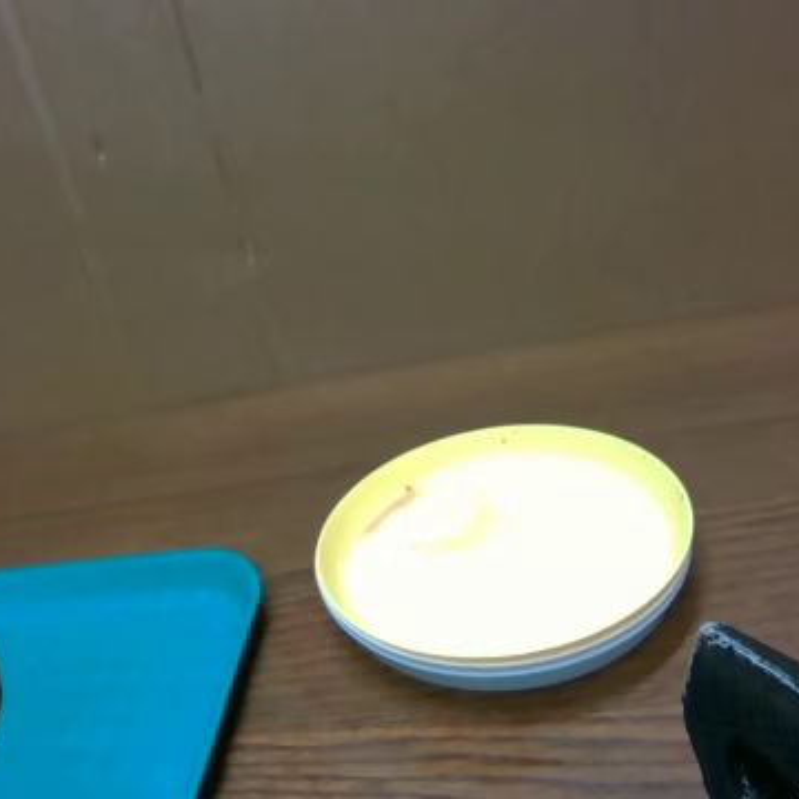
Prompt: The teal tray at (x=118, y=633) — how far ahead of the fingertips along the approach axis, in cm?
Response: roughly 22.9 cm

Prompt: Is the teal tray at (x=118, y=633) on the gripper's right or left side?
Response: left

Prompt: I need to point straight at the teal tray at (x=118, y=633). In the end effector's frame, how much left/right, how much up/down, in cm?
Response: left: 12.1 cm, down: 20.8 cm

